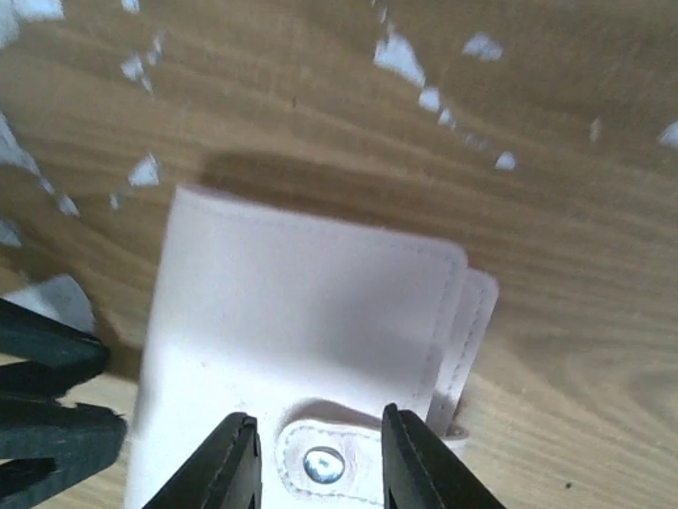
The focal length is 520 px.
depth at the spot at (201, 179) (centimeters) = 13
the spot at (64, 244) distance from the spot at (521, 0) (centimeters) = 13
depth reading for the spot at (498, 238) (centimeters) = 13
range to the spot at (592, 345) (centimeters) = 13
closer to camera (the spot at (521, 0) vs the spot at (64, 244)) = spot at (521, 0)
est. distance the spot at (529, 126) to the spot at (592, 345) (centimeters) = 6
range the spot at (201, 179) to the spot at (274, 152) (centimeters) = 2
